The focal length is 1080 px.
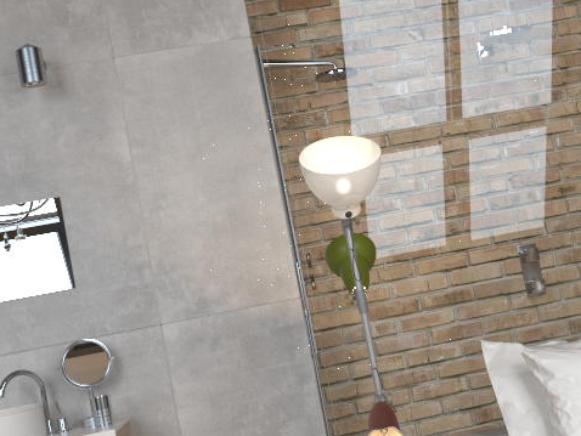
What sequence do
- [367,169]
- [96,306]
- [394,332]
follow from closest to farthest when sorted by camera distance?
[367,169] → [394,332] → [96,306]

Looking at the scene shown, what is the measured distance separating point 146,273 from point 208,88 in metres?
0.82

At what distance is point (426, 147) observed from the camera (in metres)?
3.96

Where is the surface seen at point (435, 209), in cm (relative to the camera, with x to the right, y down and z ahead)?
(54, -3, 394)

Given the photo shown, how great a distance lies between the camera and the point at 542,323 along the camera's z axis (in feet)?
12.9

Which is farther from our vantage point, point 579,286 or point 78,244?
point 78,244

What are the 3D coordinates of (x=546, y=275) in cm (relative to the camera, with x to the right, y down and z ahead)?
(95, 21, 394)

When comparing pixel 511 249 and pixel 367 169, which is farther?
pixel 511 249

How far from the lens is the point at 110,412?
4152 mm

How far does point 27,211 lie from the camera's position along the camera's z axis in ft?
14.7

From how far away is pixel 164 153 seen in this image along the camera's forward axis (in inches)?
179

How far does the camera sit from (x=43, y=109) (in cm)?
454

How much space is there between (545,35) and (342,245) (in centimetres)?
117

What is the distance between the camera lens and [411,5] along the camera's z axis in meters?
4.01

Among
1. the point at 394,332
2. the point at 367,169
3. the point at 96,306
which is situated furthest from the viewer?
the point at 96,306

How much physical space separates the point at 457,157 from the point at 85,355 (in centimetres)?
166

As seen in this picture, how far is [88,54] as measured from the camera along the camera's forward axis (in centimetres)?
457

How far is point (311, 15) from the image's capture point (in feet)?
13.1

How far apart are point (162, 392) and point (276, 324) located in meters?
0.53

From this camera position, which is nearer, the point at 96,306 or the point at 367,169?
the point at 367,169

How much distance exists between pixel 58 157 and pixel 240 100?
0.78m

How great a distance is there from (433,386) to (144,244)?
138cm

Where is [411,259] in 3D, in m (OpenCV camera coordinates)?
(0.44, 0.15, 3.92)
